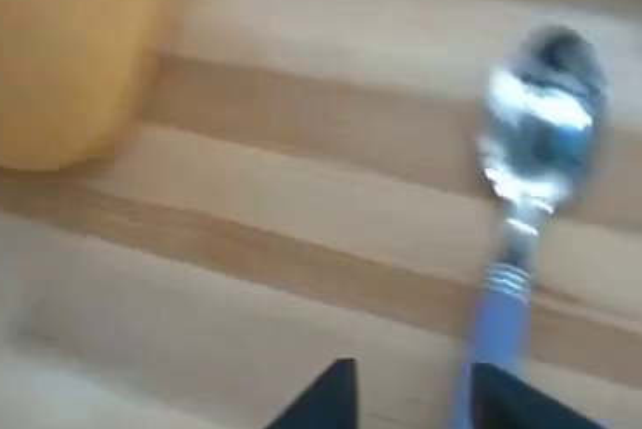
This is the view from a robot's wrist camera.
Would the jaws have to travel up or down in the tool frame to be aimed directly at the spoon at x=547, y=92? The gripper should go up.
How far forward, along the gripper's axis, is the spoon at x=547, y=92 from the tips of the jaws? About 9.1cm, forward only.
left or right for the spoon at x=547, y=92 The answer is right.
